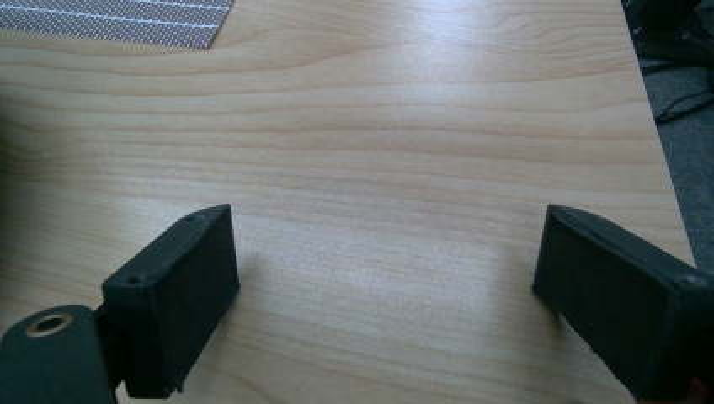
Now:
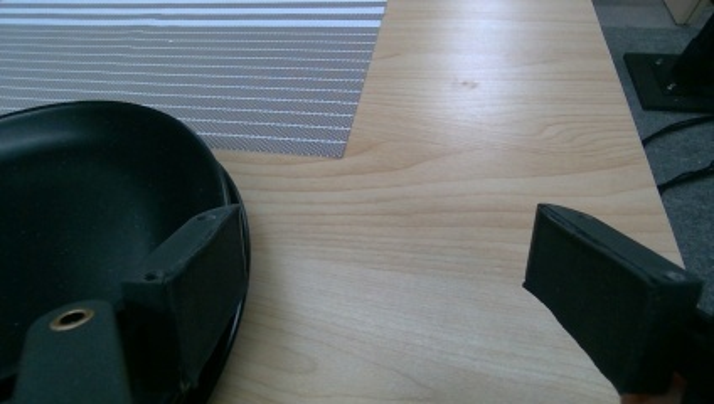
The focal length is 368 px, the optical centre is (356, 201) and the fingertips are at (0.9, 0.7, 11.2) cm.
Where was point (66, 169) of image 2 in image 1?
out of view
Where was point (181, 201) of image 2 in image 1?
out of view
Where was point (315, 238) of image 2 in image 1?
[146, 164]
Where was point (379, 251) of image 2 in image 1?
[242, 186]
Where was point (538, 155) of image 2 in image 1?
[492, 54]
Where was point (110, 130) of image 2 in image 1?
out of view
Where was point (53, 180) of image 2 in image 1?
out of view
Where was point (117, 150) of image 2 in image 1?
out of view
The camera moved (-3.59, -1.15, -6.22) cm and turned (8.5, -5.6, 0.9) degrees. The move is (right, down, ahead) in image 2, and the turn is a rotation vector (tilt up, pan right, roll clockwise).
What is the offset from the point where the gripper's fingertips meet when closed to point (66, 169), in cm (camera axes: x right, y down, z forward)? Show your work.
In image 1: out of view, so can't triangulate
Depth by eye ≈ 21.2 cm
Right of the camera ≈ -16.9 cm
Down from the camera ≈ -1.9 cm
Offset = (right, down, depth) − fingertips = (-16.9, -1.9, 21.2) − (0.9, 0.7, 11.2) = (-17.8, -2.6, 10.0) cm
Would closing now pinch that exact spot? no
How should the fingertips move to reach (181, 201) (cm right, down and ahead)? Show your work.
In image 1: out of view, so can't triangulate
Depth by eye ≈ 19.0 cm
Right of the camera = (x − centre x) × depth ÷ focal length = (181 − 356) × 19.0 ÷ 368 = -9.0 cm
Down from the camera = (y − centre y) × depth ÷ focal length = (201 − 201) × 19.0 ÷ 368 = 0.0 cm
Offset = (right, down, depth) − fingertips = (-9.0, 0.0, 19.0) − (0.9, 0.7, 11.2) = (-9.9, -0.7, 7.8) cm
Would closing now pinch that exact spot? no
